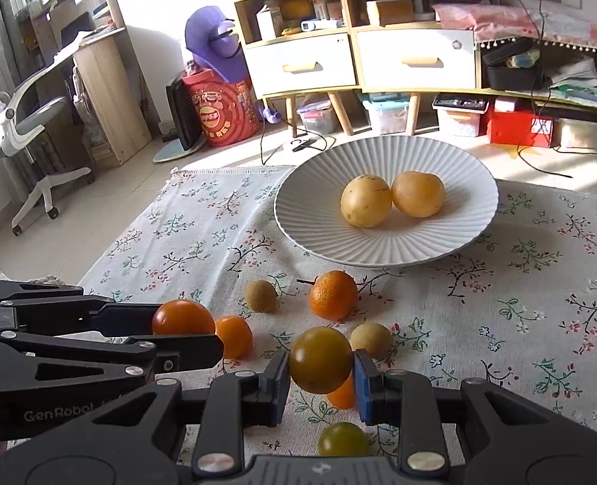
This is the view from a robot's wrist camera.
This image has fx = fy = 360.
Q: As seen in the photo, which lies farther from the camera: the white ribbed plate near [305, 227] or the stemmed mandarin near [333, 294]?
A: The white ribbed plate is the farther one.
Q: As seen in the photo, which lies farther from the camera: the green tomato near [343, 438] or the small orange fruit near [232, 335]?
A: The small orange fruit is the farther one.
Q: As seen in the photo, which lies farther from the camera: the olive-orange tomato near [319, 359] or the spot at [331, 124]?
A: The spot at [331, 124] is the farther one.
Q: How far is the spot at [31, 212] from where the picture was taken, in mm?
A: It's about 1583 millimetres away.
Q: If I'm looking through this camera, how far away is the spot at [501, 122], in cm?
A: Looks like 98.2 centimetres.
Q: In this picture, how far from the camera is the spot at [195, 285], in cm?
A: Its depth is about 32.8 centimetres.
